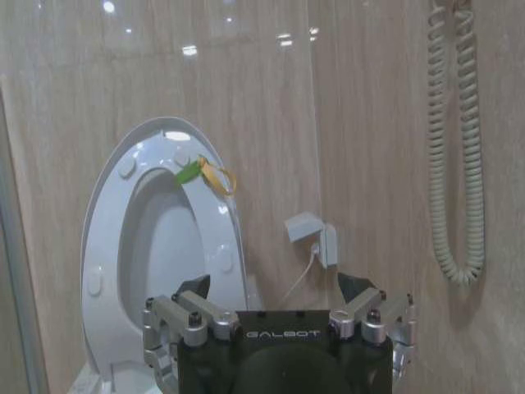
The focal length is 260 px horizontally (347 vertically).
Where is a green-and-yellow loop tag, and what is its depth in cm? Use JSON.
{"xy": [201, 167], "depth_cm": 61.2}
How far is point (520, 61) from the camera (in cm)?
26.3
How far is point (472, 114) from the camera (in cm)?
31.3
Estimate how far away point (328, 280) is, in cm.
98.4
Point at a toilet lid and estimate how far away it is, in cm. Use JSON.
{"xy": [157, 233], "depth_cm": 69.8}
